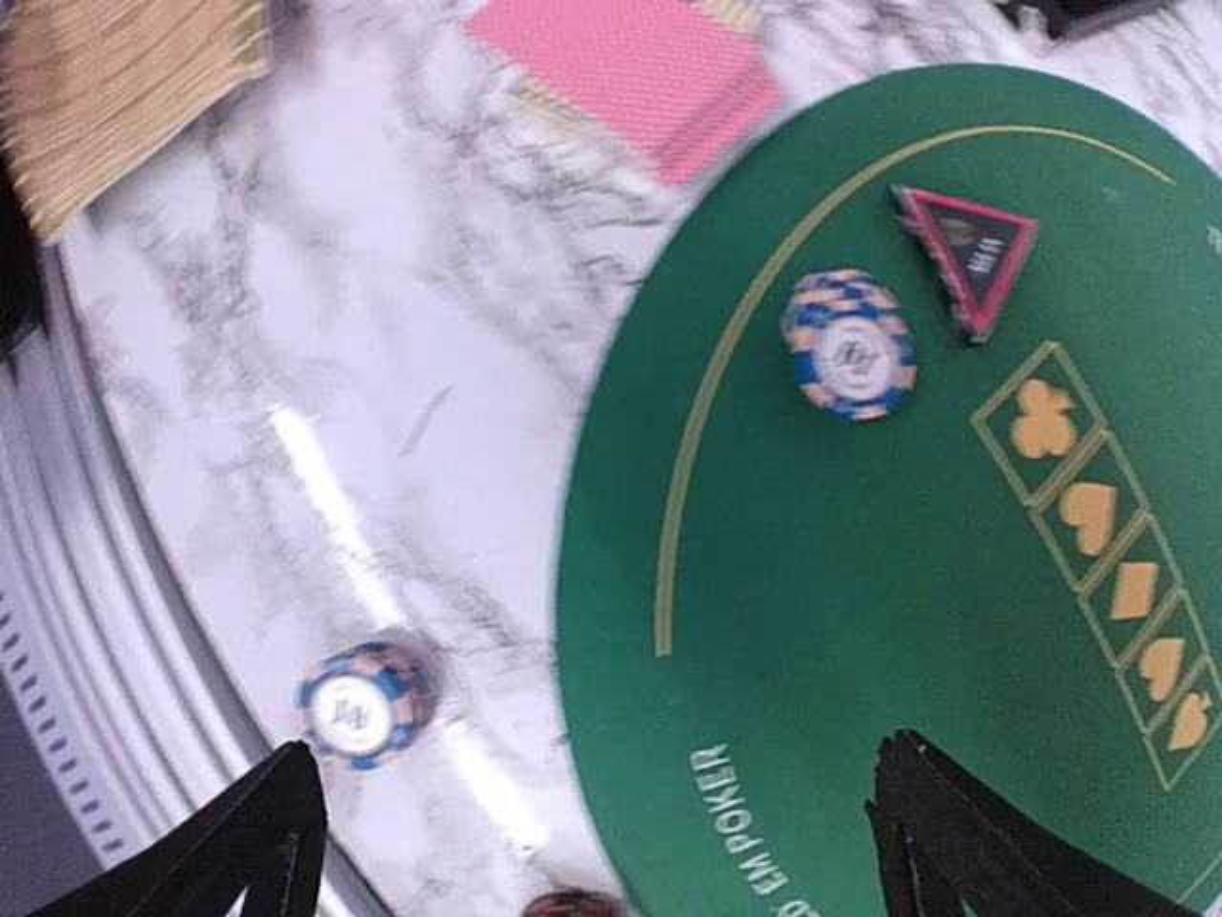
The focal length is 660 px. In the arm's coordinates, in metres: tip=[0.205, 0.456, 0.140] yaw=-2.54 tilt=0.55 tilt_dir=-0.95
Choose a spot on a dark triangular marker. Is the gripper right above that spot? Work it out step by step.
Dark triangular marker: at (978, 247)
Going straight down, the gripper lands at: (603, 641)
Error right in the image ≈ 0.145 m
Error up in the image ≈ 0.141 m
Image right, in the arm's axes = (cos(yaw), sin(yaw)) = (cos(-2.54), sin(-2.54)) = (-0.824, -0.566)
Image up, in the arm's axes = (-sin(yaw), cos(yaw)) = (0.566, -0.824)
Move = error right · image right + error up · image up = 0.145 · (-0.824, -0.566) + 0.141 · (0.566, -0.824) = (-0.040, -0.198) m
Goal = tip + move = (0.205, 0.456) + (-0.040, -0.198) = (0.165, 0.258) m
Length of the move = √((-0.040)² + (-0.198)²) = 0.202 m
Lined up (within 0.02 m)? 0.202 ≥ 0.02, so no
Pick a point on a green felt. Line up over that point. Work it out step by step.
Green felt: at (871, 587)
Going straight down, the gripper lands at: (603, 641)
Error right in the image ≈ 0.096 m
Error up in the image ≈ 0.016 m
Image right, in the arm's axes = (cos(yaw), sin(yaw)) = (cos(-2.54), sin(-2.54)) = (-0.824, -0.566)
Image up, in the arm's axes = (-sin(yaw), cos(yaw)) = (0.566, -0.824)
Move = error right · image right + error up · image up = 0.096 · (-0.824, -0.566) + 0.016 · (0.566, -0.824) = (-0.070, -0.068) m
Goal = tip + move = (0.205, 0.456) + (-0.070, -0.068) = (0.135, 0.388) m
Length of the move = √((-0.070)² + (-0.068)²) = 0.098 m
Lined up before the move (within 0.02 m)? 0.098 ≥ 0.02, so no
